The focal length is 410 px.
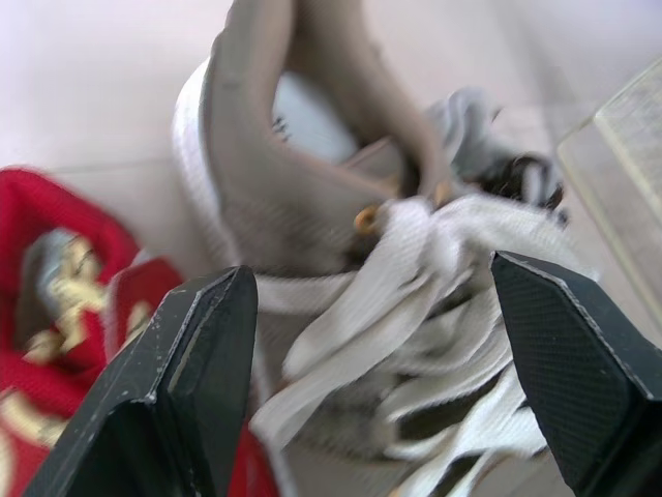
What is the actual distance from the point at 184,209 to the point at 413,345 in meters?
0.102

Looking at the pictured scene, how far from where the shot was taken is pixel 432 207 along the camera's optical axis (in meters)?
0.114

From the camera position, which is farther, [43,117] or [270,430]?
[43,117]

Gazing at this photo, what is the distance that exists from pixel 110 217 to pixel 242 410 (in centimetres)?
8.9

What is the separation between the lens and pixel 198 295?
0.073 metres

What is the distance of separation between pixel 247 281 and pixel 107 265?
0.192 feet

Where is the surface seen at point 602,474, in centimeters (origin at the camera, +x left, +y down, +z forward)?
(-4.2, 3.6, 6.3)

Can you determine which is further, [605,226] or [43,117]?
[605,226]

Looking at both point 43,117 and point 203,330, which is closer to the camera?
point 203,330

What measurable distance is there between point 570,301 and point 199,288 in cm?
6.6

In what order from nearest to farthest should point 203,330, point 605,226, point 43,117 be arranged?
point 203,330, point 43,117, point 605,226

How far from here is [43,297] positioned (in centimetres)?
12.9

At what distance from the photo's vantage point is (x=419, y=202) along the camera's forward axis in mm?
108

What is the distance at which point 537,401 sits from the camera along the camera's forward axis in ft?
0.264

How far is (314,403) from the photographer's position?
0.106m

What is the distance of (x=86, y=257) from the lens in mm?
128

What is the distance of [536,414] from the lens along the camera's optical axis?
0.081 metres

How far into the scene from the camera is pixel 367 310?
0.103 meters

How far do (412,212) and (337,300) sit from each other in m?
0.030

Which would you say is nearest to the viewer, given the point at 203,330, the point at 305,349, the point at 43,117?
the point at 203,330

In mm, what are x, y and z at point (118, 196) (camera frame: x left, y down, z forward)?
(83, -19, 156)

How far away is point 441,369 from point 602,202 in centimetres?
22.5

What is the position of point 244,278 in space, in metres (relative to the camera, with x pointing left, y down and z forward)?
(0.020, 0.007, 0.091)
